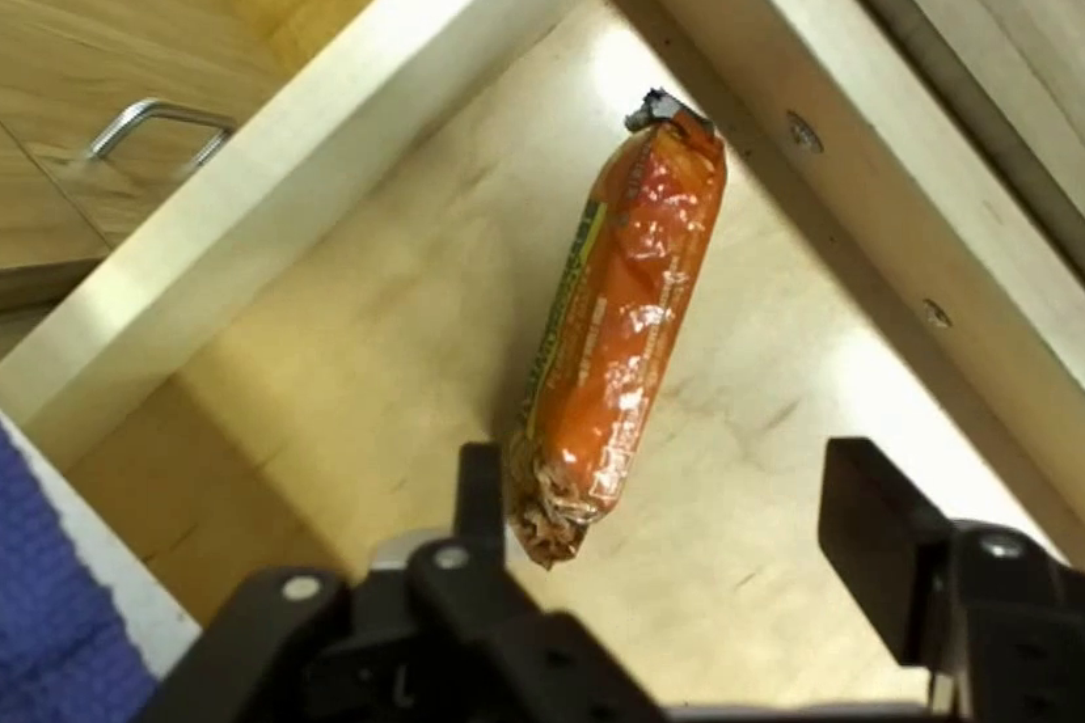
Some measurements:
From the image, estimate how long the orange-wrapped bar at (620, 325) really is. No need to be exact. Spell it out.
Five inches.

narrower than 0.8 inches, the orange-wrapped bar at (620, 325)?
No.

Range to the orange-wrapped bar at (620, 325)? No need to be exact. Spell it out.
Nine inches.

